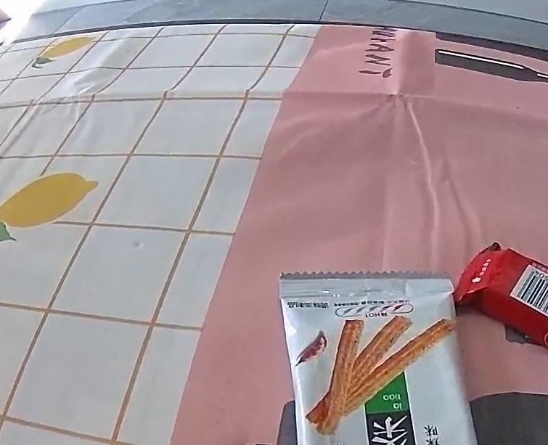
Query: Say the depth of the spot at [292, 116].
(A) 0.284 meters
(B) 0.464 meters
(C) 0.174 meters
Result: (A) 0.284 meters
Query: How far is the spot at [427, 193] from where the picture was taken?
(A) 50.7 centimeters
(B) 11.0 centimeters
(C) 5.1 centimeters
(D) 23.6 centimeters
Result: (D) 23.6 centimeters
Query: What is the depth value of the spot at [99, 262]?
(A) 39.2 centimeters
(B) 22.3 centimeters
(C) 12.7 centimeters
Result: (B) 22.3 centimeters
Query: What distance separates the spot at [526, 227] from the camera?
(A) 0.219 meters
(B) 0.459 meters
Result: (A) 0.219 meters
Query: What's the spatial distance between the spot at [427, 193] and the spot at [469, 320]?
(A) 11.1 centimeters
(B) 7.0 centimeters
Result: (B) 7.0 centimeters
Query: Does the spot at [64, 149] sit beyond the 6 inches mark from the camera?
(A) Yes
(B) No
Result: (A) Yes
